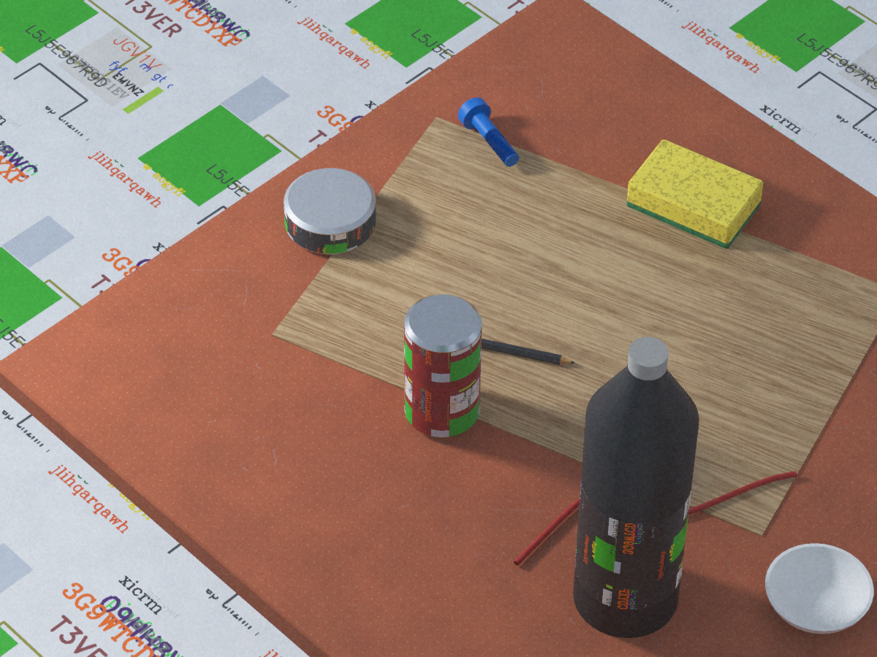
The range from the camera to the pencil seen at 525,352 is 257 cm.
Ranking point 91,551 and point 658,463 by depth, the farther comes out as point 91,551.
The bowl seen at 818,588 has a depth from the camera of 240 cm.
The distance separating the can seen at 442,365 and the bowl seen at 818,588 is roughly 37 cm.
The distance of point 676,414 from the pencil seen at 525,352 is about 39 cm.
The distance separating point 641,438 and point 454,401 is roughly 31 cm.
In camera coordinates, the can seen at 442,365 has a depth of 243 cm.
